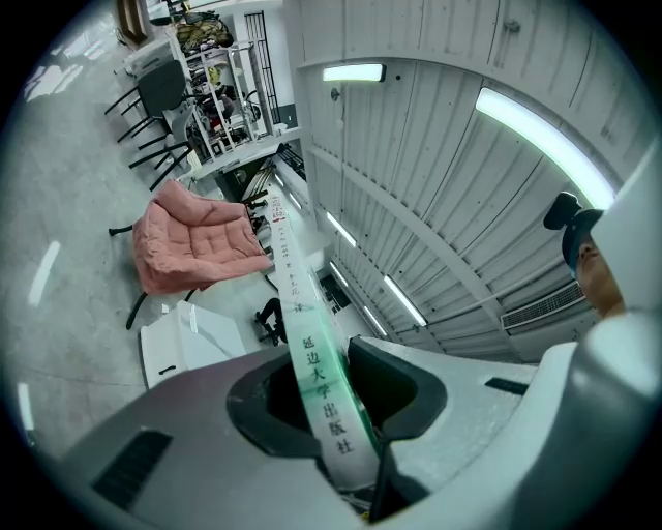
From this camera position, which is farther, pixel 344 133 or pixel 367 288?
pixel 367 288

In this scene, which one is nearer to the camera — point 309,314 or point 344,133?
point 309,314

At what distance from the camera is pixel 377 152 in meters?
2.04

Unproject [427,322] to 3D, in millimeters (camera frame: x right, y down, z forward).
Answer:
(1693, 1088, 2451)

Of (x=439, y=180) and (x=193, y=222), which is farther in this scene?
(x=439, y=180)

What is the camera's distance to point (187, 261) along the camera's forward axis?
0.56m

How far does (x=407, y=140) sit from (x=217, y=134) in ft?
11.06

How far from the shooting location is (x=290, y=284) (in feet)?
0.31

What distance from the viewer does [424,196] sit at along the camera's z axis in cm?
178.1

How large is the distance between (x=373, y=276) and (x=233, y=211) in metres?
3.66

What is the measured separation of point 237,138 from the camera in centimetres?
258.2

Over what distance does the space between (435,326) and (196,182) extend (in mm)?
5644

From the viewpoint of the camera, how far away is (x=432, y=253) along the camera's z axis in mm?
2104

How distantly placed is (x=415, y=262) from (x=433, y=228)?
81.3 centimetres

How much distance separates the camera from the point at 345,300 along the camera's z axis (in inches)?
204.76

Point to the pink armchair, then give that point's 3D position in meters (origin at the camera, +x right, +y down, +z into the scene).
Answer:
(192, 242), at (-0.941, -0.127, 0.843)

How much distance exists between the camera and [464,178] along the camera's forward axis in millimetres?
1210

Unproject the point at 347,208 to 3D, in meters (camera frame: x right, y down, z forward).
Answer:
(0.345, -1.309, 3.727)
